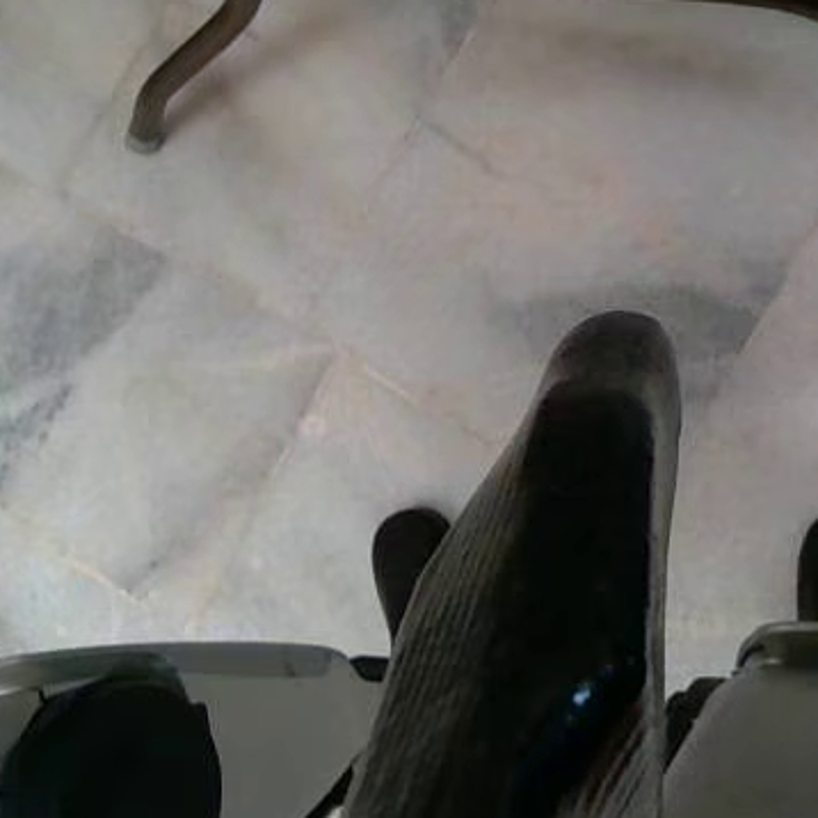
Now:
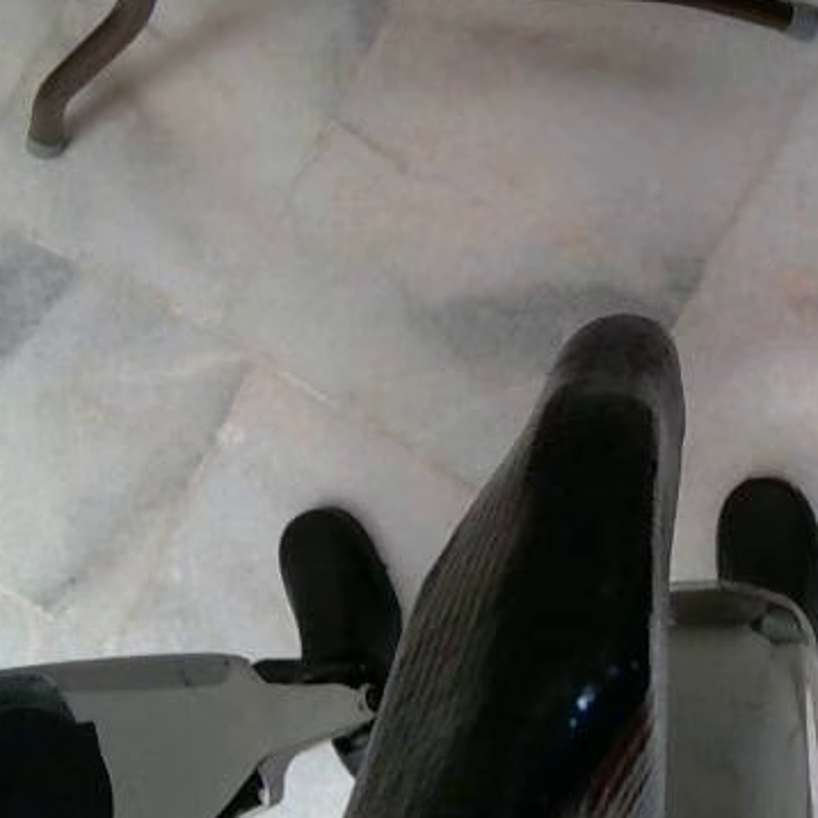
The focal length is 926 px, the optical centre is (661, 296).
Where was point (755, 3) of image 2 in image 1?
out of view
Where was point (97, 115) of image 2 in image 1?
[192, 113]
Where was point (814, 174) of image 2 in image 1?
out of view
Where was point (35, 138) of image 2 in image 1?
[134, 134]
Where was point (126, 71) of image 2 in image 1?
[222, 71]
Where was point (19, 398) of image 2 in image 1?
[109, 385]
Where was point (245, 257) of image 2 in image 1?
[331, 252]
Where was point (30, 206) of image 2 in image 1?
[126, 200]
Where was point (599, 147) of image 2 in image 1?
[683, 150]
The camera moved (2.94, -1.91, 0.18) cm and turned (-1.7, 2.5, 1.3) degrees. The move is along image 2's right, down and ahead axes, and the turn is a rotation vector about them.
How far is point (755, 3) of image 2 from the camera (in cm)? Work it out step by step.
In image 1: out of view, so can't triangulate
Depth by eye: about 64.0 cm
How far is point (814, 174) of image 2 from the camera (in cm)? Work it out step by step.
In image 1: out of view, so can't triangulate
Depth by eye: about 66.9 cm
